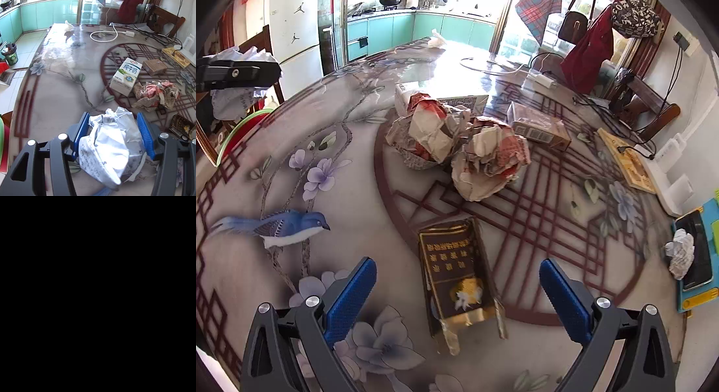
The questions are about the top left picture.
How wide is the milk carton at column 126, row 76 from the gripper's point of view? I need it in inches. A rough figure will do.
2 in

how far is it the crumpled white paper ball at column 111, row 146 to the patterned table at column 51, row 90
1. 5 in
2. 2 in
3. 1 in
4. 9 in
4. 9 in

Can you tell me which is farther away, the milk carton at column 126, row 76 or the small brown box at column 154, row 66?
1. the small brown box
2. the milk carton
1. the small brown box

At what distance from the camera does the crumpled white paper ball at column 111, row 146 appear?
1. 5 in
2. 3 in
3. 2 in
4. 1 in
2. 3 in

